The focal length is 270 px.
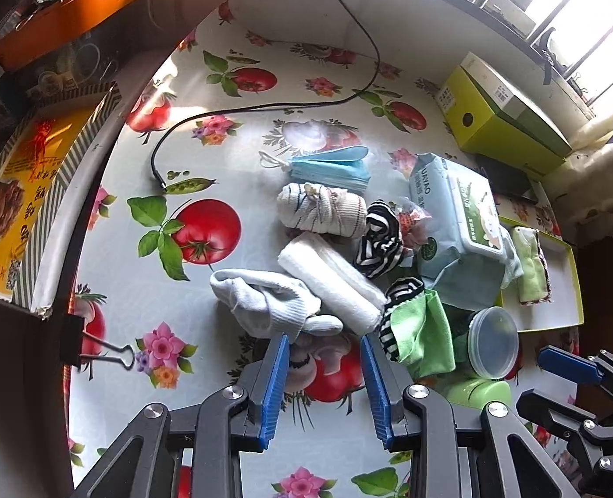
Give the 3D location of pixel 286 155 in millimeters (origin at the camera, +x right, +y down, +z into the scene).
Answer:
(-24, -107, 294)

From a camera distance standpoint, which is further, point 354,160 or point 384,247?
point 354,160

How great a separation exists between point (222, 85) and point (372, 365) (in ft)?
1.274

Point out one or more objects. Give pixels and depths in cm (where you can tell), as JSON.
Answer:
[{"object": "clear round lid", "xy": [493, 342]}, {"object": "tabletop", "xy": [265, 466], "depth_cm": 17.6}, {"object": "rolled striped-cream sock", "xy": [324, 211], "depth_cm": 23.0}, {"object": "binder clip", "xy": [71, 339]}, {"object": "blue face mask", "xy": [333, 167], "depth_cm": 26.7}]

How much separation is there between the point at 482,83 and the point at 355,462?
1.762 feet

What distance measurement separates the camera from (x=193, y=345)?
20.6 cm

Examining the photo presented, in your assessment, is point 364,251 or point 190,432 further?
point 364,251

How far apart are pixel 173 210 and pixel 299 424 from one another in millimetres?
233

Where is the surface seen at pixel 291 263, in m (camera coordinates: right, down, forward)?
(-0.012, 0.012, 0.225)

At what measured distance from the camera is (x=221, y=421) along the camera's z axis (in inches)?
2.49

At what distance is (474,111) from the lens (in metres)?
0.332

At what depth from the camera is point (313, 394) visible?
209 mm

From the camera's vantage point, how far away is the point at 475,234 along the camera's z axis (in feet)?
0.732

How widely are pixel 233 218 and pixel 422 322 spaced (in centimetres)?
20.1

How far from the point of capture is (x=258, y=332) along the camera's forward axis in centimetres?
19.5

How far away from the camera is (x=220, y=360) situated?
206mm

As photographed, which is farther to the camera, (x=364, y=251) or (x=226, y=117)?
(x=226, y=117)

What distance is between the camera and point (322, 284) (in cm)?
22.2
